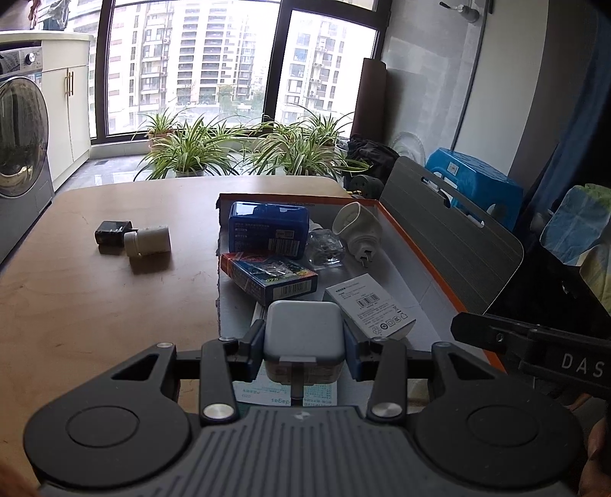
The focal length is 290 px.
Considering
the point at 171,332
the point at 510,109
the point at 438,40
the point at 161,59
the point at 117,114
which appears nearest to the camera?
the point at 171,332

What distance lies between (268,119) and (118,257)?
1.72 meters

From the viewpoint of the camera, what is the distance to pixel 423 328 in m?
0.27

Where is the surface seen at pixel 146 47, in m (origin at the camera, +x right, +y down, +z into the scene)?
(-0.973, -1.326, 1.188)

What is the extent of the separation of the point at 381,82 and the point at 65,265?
180.6 centimetres

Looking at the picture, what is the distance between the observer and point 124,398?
0.06m

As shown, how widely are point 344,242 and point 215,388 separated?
1.011ft

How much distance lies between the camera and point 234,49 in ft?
4.54

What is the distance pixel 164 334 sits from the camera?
0.731ft

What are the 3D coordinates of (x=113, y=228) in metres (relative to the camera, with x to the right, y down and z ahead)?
(-0.236, -0.041, 0.296)

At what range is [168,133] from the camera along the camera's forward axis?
1330mm

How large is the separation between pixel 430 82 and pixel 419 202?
36.38 inches

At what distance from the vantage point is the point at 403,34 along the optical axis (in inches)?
51.16

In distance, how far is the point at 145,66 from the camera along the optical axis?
1268 millimetres

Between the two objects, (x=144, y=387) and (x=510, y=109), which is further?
(x=510, y=109)

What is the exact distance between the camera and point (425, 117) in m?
1.29

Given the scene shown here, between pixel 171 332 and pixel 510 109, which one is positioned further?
pixel 510 109
